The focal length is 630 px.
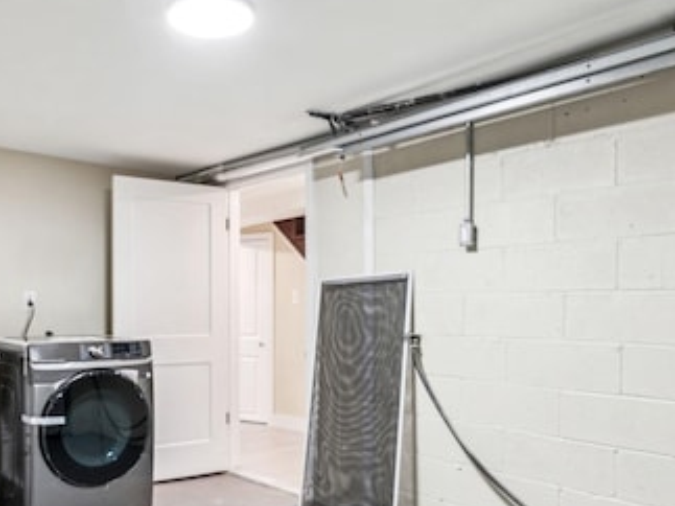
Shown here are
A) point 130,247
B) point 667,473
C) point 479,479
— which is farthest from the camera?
point 130,247

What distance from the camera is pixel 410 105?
3.18 m

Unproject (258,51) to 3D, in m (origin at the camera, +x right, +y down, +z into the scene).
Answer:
(-0.32, -0.77, 2.50)

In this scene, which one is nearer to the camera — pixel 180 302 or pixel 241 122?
pixel 241 122

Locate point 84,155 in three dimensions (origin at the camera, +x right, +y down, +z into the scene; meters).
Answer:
(-1.64, -0.63, 3.98)

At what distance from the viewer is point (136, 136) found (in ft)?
11.9

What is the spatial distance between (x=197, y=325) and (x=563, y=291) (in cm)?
240

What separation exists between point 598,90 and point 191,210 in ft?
8.42

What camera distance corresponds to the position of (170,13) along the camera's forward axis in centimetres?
215

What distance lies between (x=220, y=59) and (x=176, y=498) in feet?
8.34

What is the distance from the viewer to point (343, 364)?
343 centimetres

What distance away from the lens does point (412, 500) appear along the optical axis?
321cm

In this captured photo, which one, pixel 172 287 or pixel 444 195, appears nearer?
pixel 444 195

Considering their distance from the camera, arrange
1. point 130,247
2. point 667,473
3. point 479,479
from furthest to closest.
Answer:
point 130,247
point 479,479
point 667,473

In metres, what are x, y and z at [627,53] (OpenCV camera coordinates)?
(0.97, -0.67, 2.44)

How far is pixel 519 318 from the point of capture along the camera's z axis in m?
2.92

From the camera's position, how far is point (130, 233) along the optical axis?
399 cm

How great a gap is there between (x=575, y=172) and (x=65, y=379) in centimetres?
251

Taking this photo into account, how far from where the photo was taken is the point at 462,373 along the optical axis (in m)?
3.08

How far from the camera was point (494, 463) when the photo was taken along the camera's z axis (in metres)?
2.93

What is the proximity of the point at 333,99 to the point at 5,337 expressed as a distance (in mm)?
2410

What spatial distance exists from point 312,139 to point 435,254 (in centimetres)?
102
